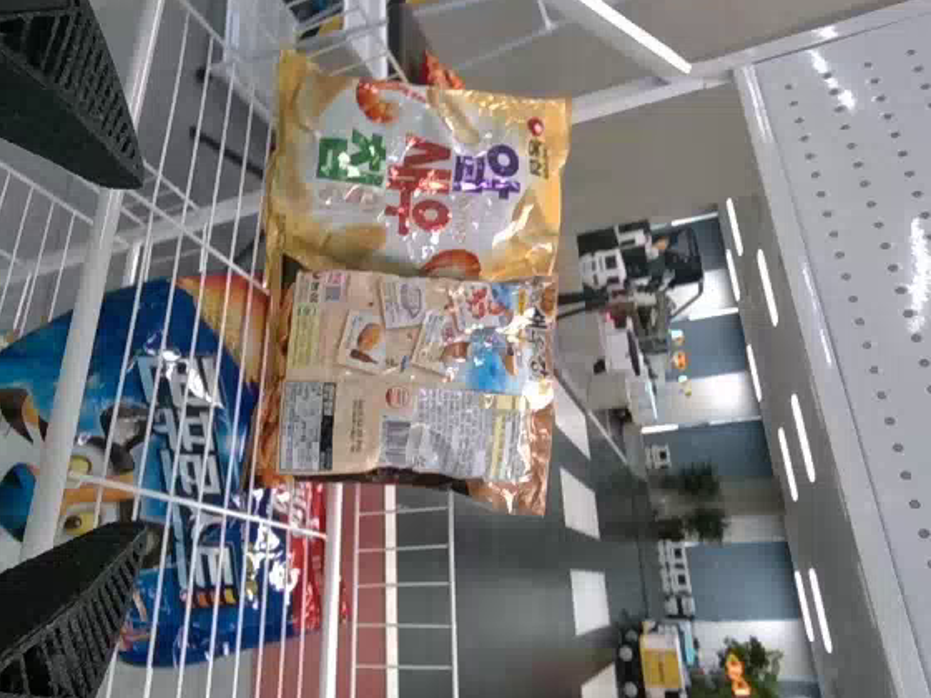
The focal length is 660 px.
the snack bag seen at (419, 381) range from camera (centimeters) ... 43.5
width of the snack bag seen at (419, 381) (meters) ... 0.187
